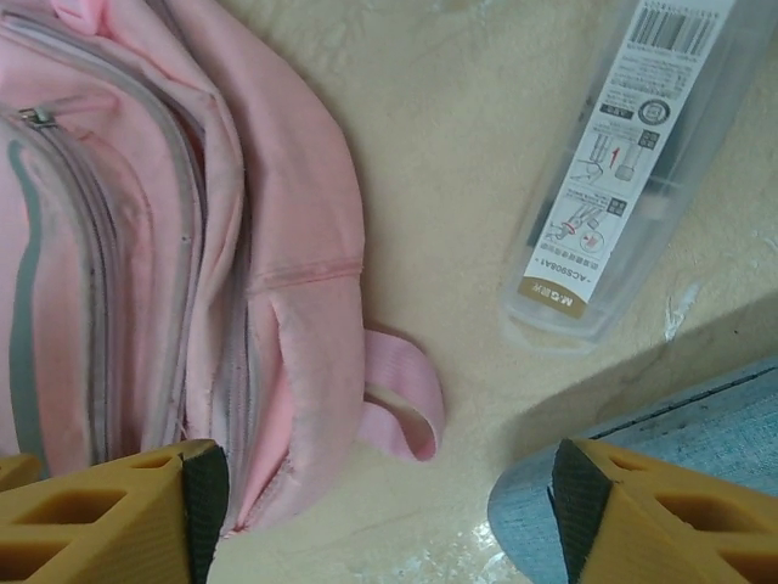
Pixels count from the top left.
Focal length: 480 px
Q1. Would the gripper's fingertips need to travel 2 inches or less in a straight line to reach the label at pixel (x=620, y=183)? (yes/no)
A1. No

Q2. Would the blue-grey pencil case at pixel (x=681, y=438) be too far away for the gripper fingertips to reach if they can move at most 2 inches in a straight line? (yes/no)
A2. Yes

